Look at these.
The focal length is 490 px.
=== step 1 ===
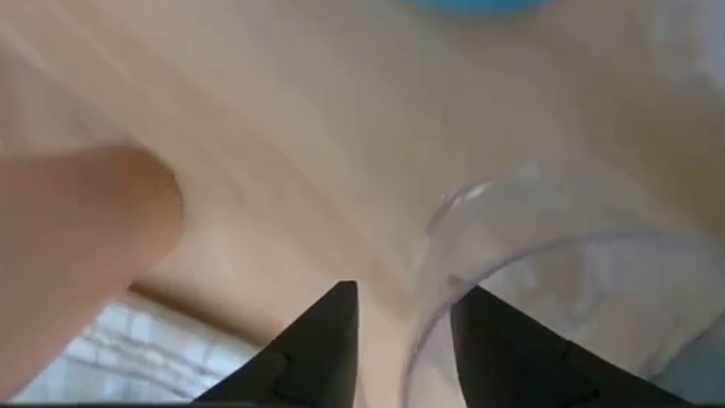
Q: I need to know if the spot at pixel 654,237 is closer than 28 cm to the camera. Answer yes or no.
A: Yes.
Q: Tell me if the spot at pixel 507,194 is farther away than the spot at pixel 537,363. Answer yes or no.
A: Yes.
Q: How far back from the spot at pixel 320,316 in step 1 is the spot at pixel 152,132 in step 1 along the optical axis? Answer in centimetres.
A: That's about 9.0 cm.
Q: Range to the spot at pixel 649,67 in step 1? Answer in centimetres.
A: I'd estimate 15.1 cm.
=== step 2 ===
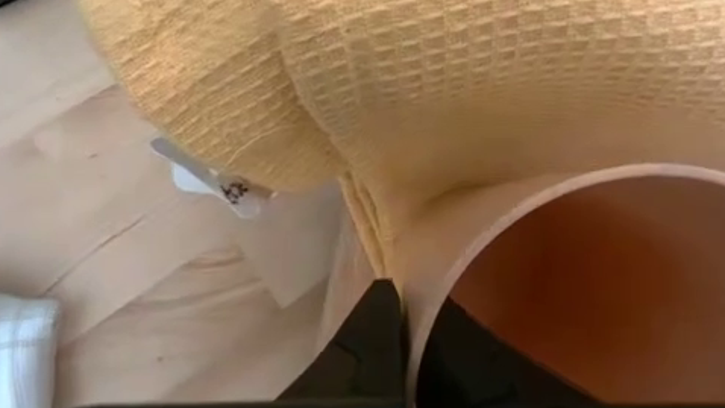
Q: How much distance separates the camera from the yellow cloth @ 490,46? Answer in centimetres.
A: Roughly 8.6 cm.
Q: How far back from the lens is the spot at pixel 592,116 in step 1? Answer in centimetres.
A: 15.6 cm or so.
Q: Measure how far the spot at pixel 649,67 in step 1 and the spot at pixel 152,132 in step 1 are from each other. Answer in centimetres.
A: About 16.6 cm apart.
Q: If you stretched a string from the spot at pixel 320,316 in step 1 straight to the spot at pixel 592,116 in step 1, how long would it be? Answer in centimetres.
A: Roughly 11.8 cm.
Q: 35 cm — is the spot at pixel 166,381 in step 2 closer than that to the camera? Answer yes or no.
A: Yes.
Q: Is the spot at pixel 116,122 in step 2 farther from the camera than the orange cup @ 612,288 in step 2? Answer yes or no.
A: Yes.
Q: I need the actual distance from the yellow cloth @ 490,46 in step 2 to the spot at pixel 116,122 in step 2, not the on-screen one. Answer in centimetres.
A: About 20.9 cm apart.
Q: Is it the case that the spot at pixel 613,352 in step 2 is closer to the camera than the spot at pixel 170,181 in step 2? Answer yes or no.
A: Yes.
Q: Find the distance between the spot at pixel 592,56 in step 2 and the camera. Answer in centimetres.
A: Its depth is about 8.7 cm.
